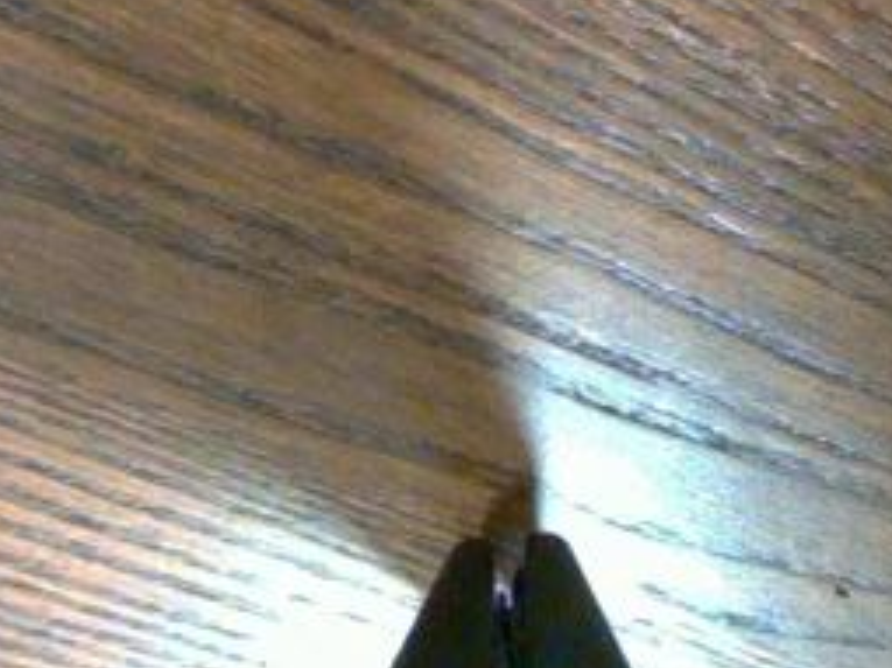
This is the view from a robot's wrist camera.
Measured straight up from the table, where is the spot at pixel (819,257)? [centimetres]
About 0.0 centimetres.
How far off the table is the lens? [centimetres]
About 7.9 centimetres.
